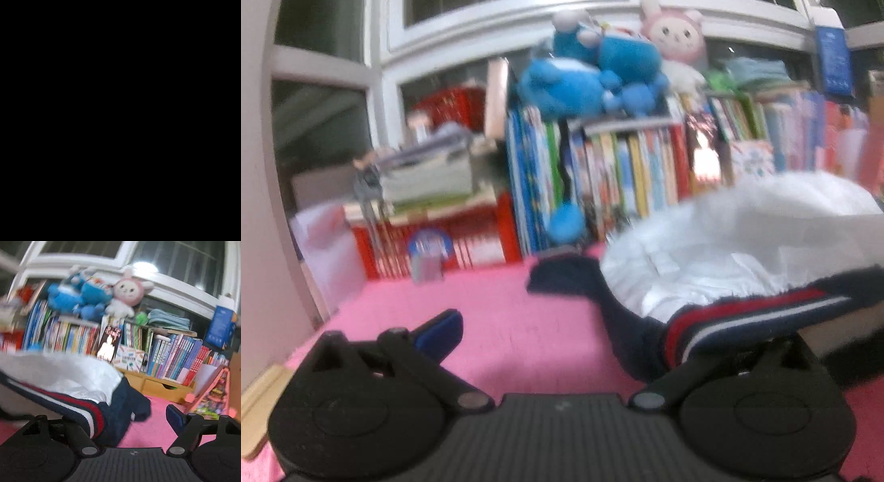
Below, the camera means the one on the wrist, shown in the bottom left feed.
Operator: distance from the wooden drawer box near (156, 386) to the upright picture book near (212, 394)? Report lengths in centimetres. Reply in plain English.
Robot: In the real scene, the wooden drawer box near (156, 386) and the upright picture book near (212, 394) are separated by 24.3 cm, point to point.
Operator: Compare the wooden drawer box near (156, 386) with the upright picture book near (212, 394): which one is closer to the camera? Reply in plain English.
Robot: Between the wooden drawer box near (156, 386) and the upright picture book near (212, 394), the one more in the foreground is the upright picture book.
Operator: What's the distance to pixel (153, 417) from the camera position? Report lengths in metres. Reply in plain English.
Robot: The depth of pixel (153, 417) is 0.450 m.
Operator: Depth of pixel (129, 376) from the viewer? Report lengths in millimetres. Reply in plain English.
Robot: From the viewpoint of this photo, pixel (129, 376) is 629 mm away.
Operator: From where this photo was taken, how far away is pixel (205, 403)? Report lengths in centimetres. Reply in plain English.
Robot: The z-distance from the camera to pixel (205, 403) is 46.0 cm.
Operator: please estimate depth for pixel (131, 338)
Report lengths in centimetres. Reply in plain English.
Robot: The distance from the camera to pixel (131, 338) is 68.2 cm.
